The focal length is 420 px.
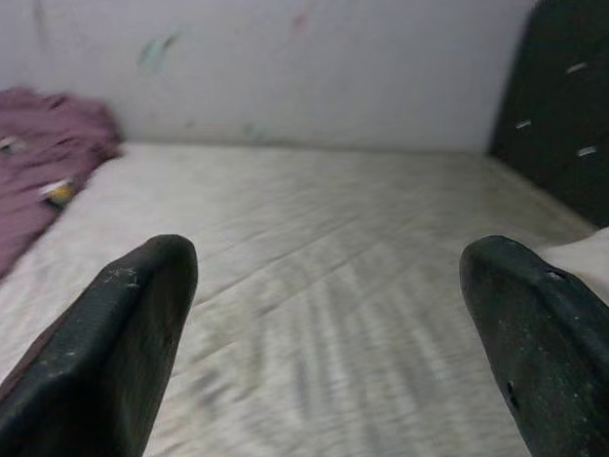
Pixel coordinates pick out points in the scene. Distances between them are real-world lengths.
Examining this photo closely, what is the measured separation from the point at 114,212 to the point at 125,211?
0.023 m

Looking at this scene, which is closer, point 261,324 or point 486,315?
point 486,315

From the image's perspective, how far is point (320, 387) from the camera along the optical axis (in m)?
0.532

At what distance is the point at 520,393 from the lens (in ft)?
0.253

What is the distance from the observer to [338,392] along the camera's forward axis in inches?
20.78

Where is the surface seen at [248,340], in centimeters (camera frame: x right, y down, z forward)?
(-8.1, 16.1, 59.6)

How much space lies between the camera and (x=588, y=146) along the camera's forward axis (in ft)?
3.285

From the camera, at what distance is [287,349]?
0.587 meters

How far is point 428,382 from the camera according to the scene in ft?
1.811

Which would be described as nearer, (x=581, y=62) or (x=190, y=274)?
(x=190, y=274)

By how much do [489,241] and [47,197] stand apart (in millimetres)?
985

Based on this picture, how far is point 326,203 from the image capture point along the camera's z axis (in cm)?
99.7

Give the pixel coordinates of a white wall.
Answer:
(311, 60)

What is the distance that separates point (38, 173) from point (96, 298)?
1.075 metres

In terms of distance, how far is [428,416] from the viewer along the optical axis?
0.506 meters

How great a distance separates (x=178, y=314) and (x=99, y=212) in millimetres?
905

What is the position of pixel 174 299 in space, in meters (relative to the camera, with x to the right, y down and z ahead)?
(-0.028, 0.015, 0.088)
